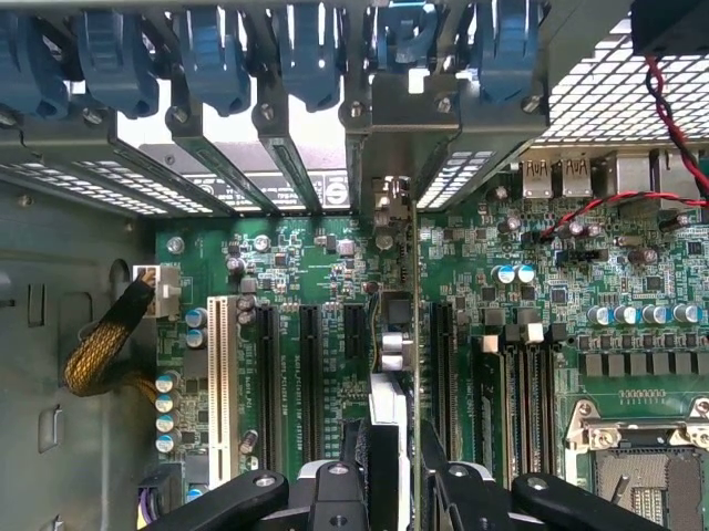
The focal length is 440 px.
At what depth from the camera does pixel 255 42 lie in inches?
3.71

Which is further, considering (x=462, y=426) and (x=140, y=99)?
(x=462, y=426)

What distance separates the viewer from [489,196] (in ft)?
0.684

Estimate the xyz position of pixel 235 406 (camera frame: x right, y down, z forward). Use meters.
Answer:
(-0.055, 0.064, 0.204)

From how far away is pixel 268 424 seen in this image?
0.207m

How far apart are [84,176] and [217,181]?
0.049 meters

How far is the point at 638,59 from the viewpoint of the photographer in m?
0.110

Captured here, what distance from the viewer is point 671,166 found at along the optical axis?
18.1 centimetres

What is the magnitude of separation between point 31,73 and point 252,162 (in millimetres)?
118

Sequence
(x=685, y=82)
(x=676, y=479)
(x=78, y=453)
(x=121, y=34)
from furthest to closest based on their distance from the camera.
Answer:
(x=676, y=479) → (x=78, y=453) → (x=685, y=82) → (x=121, y=34)

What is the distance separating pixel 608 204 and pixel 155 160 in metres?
0.196

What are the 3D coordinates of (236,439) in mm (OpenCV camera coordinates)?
(-54, 79, 202)

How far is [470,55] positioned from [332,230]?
12.5cm

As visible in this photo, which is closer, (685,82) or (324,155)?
(685,82)

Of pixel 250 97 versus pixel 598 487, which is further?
pixel 598 487

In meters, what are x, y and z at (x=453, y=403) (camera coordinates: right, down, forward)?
(0.047, 0.063, 0.206)

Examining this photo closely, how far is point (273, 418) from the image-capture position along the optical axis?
8.14 inches

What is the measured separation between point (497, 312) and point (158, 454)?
0.576ft

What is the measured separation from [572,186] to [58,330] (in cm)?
21.6

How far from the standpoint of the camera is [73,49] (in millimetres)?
94

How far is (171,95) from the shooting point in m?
0.101

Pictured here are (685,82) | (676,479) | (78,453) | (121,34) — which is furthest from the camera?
(676,479)

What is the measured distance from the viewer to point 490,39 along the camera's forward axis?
0.087 metres
